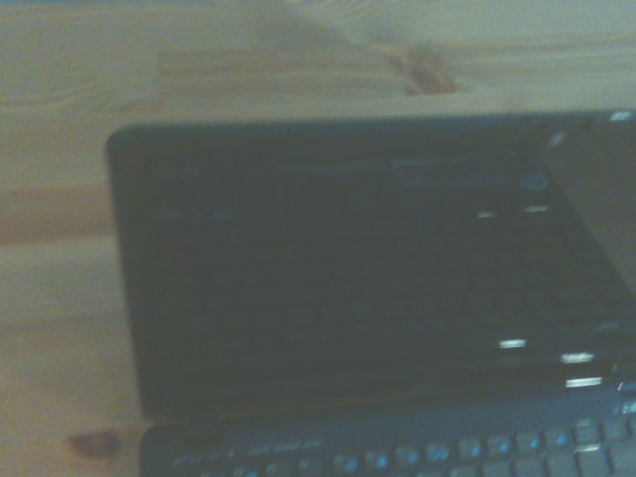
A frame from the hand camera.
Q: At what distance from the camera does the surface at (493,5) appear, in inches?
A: ~21.7 inches
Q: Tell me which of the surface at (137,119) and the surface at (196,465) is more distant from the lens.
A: The surface at (137,119)
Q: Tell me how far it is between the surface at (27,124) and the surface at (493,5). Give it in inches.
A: ~13.3 inches
